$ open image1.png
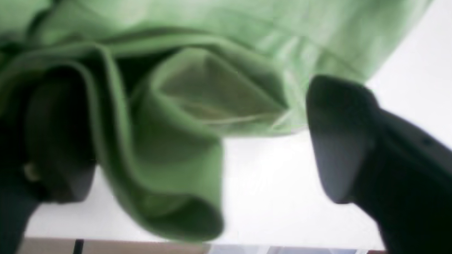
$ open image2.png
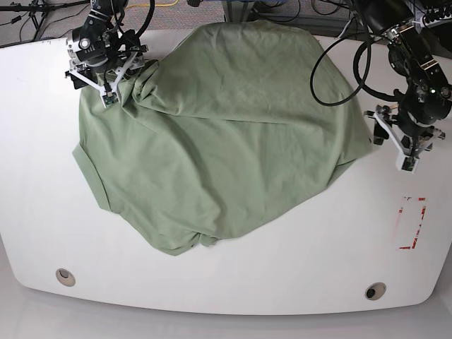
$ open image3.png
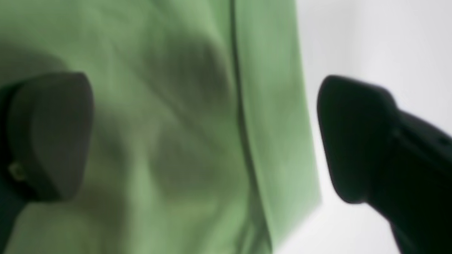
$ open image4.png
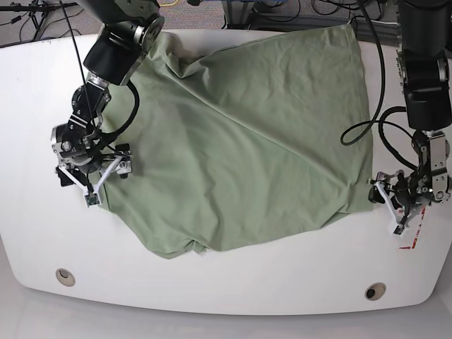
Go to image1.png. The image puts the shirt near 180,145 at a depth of 8cm.
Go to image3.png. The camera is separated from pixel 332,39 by 17cm.
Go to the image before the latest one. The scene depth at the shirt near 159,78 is 15cm.
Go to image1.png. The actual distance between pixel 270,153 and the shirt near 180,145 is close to 8cm.
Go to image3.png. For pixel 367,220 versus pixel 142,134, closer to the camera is pixel 142,134.
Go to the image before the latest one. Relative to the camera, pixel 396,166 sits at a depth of 7cm.
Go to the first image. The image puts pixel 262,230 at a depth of 17cm.
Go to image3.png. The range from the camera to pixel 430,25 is 19cm.
